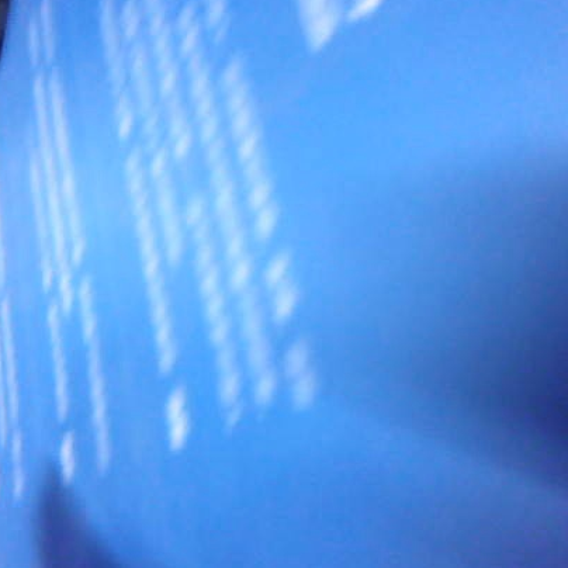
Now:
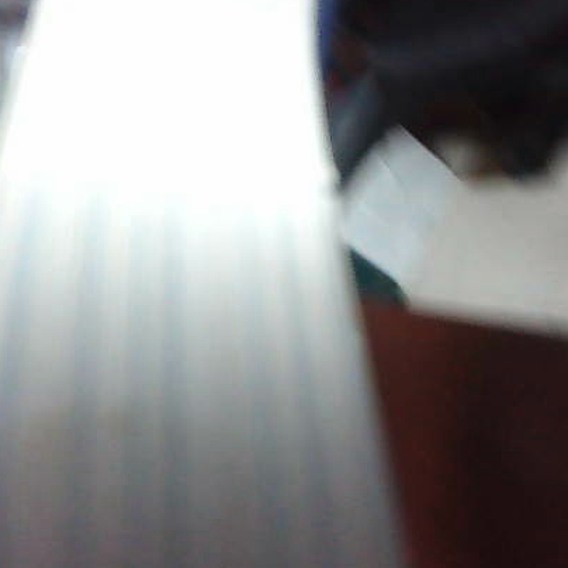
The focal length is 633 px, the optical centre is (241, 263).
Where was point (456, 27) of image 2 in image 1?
out of view
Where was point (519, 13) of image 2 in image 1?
out of view
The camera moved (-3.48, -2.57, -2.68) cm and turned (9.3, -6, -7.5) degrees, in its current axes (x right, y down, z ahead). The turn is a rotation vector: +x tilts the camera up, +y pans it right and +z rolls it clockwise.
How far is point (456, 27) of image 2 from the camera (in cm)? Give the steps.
Same point in image 1: out of view, so can't triangulate
Depth by eye ≈ 102.2 cm
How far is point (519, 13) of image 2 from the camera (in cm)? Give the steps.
Same point in image 1: out of view, so can't triangulate
Depth by eye ≈ 93.0 cm
